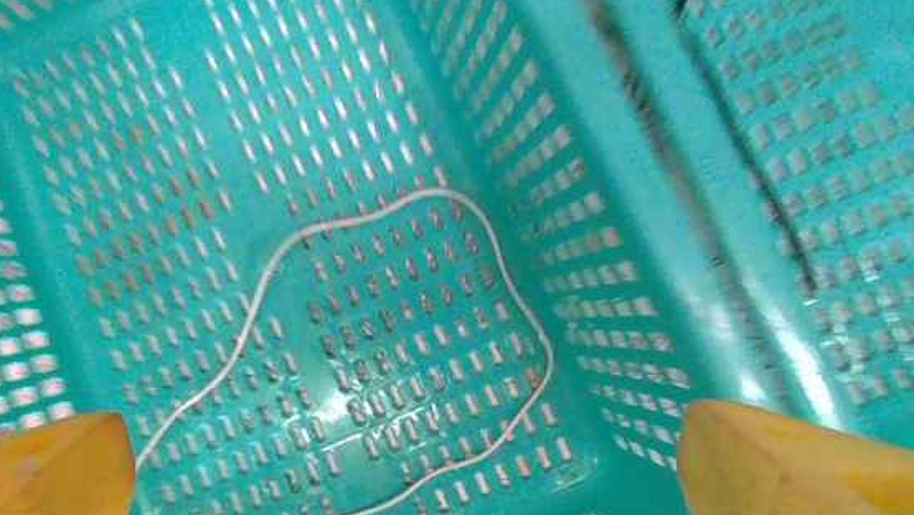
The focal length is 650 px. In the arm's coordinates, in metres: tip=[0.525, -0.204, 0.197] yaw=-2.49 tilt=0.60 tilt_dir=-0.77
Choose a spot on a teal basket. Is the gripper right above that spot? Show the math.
Teal basket: at (167, 38)
Spot straight below the gripper: (444, 346)
Error right in the picture: about -0.121 m
Error up in the picture: about 0.138 m
Picture right, in the arm's axes = (cos(yaw), sin(yaw)) = (cos(-2.49), sin(-2.49)) = (-0.795, -0.606)
Picture up, in the arm's axes = (-sin(yaw), cos(yaw)) = (0.606, -0.795)
Move = error right * picture right + error up * picture up = -0.121 * (-0.795, -0.606) + 0.138 * (0.606, -0.795) = (0.180, -0.036) m
Target = tip + move = (0.525, -0.204) + (0.180, -0.036) = (0.705, -0.240) m
Distance to move = sqrt(0.180^2 + (-0.036)^2) = 0.184 m
Lined up (within 0.02 m)? 0.184 >= 0.02, so no
